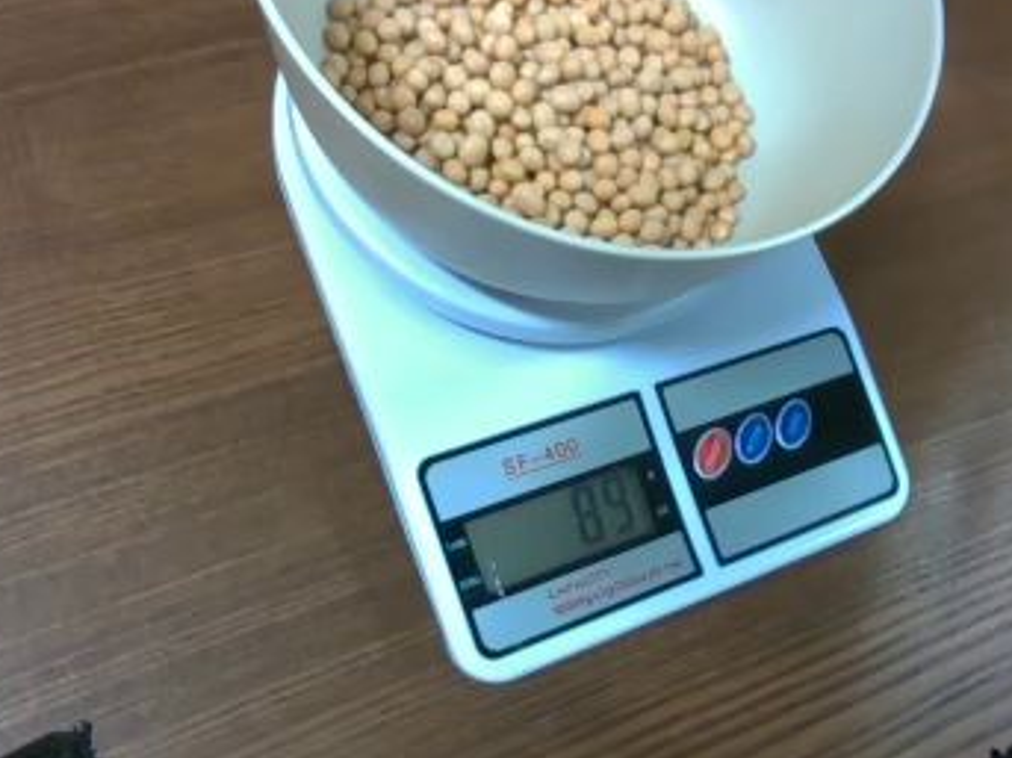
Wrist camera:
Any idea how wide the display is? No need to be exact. 2 cm
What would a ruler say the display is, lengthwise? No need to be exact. 5 cm
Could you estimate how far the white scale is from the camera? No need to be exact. 27 cm
